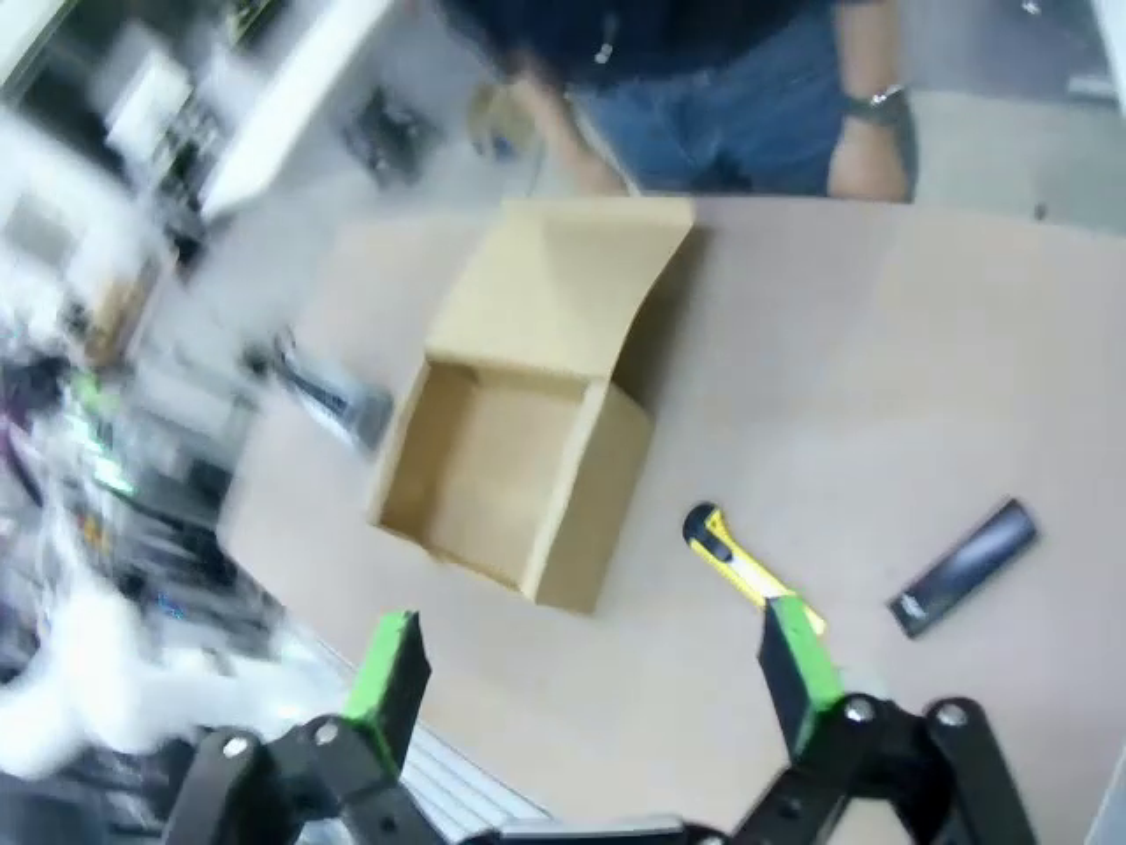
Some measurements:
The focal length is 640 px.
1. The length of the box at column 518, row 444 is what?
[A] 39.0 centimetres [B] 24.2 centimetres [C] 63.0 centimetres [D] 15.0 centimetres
A
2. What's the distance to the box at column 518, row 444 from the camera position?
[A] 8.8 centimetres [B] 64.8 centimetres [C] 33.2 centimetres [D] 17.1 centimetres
B
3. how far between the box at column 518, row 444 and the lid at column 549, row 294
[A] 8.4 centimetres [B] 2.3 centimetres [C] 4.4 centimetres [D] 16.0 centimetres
D
